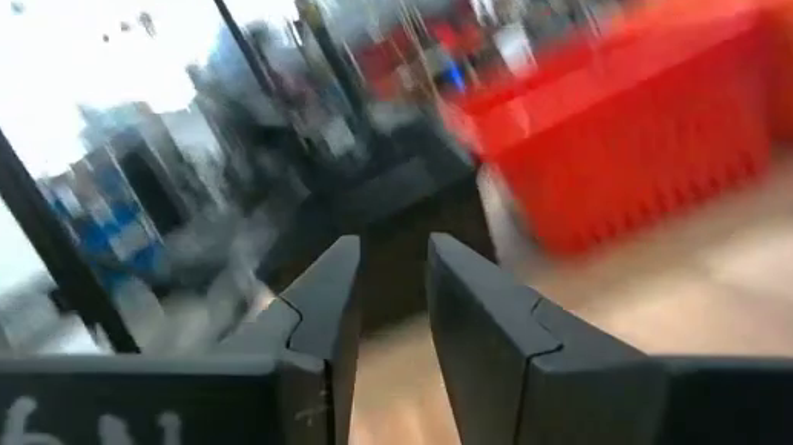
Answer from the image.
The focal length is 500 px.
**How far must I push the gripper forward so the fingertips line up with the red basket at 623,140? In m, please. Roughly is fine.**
0.10

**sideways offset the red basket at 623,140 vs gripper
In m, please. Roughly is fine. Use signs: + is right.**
0.11

